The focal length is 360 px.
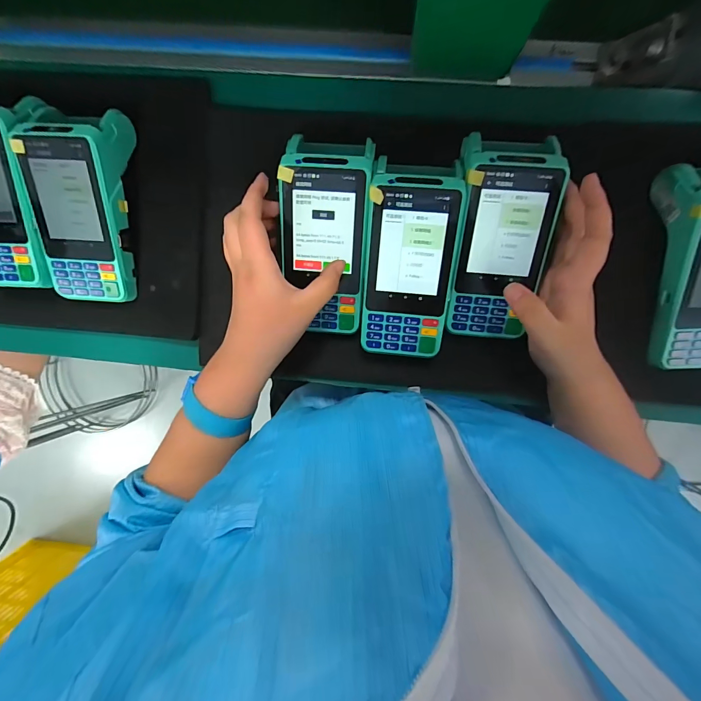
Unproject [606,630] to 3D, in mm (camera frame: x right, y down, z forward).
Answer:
(97, 105, 134)

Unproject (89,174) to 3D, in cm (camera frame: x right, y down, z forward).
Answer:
(-22.2, -15.0, 30.2)

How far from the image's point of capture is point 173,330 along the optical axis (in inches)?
14.43

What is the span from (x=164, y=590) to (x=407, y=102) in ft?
1.41

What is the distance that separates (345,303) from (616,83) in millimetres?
323

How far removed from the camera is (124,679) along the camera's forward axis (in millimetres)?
136

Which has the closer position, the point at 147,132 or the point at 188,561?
the point at 188,561

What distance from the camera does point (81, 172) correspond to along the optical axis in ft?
1.00

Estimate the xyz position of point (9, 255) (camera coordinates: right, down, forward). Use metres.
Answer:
(-0.320, -0.089, 0.334)

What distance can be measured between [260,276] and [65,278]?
8.67 inches

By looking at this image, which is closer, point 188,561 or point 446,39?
point 188,561

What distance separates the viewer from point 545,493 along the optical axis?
8.00 inches

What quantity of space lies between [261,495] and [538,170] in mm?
302

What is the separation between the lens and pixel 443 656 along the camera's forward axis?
0.12 metres

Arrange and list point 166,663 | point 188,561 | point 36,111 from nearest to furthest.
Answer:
point 166,663, point 188,561, point 36,111

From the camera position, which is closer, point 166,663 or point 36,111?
point 166,663

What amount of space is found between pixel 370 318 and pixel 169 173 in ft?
0.80

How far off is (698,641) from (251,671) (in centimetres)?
18.9

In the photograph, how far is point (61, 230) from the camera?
329 millimetres

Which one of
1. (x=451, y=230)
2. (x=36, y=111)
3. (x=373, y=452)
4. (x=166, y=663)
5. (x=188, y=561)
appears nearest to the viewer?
(x=166, y=663)

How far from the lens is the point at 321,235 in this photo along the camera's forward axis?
0.31m

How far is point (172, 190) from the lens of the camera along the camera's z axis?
349mm

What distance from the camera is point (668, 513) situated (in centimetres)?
21.1
